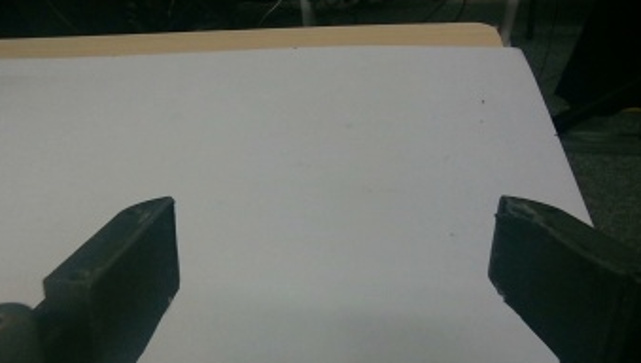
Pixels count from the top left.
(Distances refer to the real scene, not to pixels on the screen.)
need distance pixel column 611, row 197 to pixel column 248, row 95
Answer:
roughly 109.5 cm
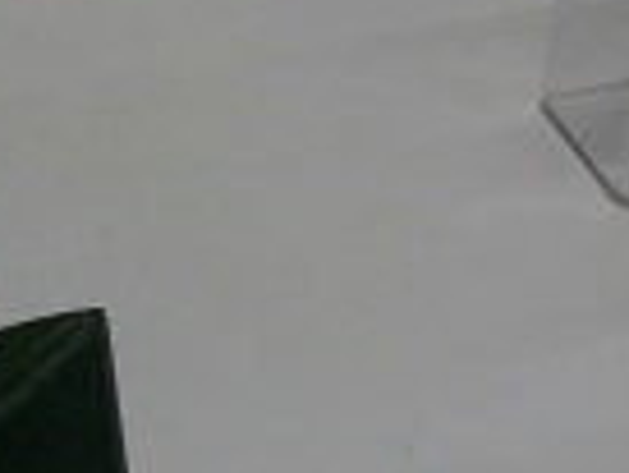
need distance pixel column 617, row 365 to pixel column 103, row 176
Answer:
roughly 15.1 cm
